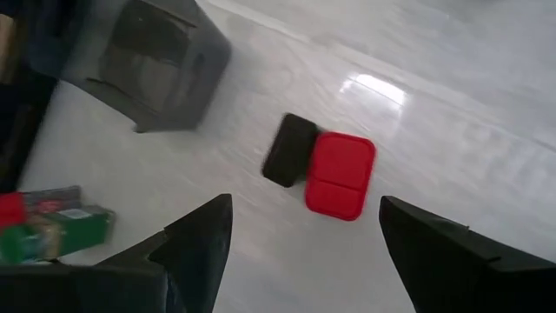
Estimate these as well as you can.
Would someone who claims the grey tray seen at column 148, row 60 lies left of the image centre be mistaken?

No

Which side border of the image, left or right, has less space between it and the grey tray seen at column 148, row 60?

Left

